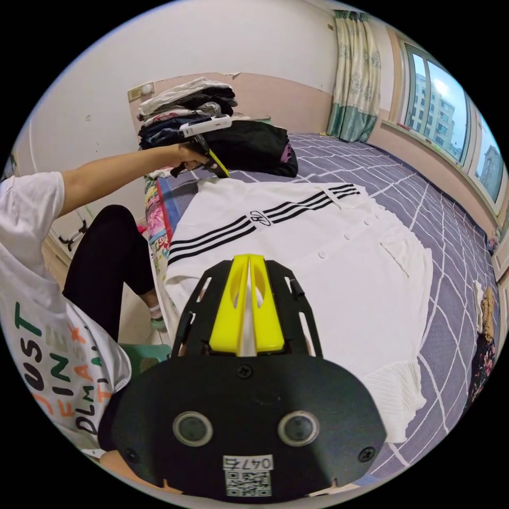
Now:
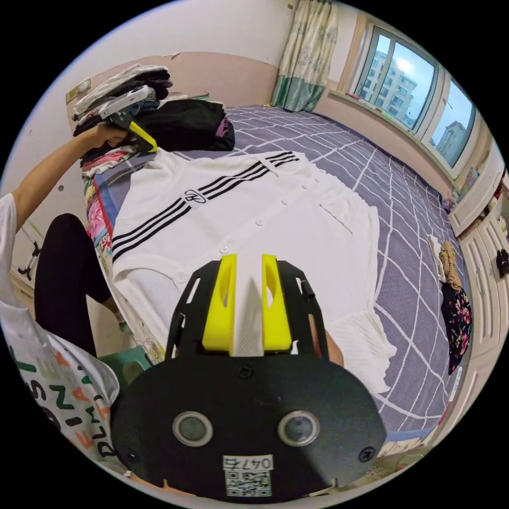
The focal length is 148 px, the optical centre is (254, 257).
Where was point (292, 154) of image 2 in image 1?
[354, 186]
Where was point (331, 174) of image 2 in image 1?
[389, 211]
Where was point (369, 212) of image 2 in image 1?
[424, 254]
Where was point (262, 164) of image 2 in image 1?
[325, 194]
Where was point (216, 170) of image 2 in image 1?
[281, 195]
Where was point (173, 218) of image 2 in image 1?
[237, 235]
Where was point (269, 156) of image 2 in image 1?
[332, 186]
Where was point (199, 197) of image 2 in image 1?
[264, 219]
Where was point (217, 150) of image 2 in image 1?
[281, 175]
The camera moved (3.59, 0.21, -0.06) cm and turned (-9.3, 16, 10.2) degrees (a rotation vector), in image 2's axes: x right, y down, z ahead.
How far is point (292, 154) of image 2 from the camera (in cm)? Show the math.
In image 1: (354, 186)
Lens distortion: too large to triangulate
Depth ≈ 42.7 cm
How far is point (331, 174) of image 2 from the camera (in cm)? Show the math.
In image 1: (389, 211)
Lens distortion: too large to triangulate
Depth ≈ 45.5 cm
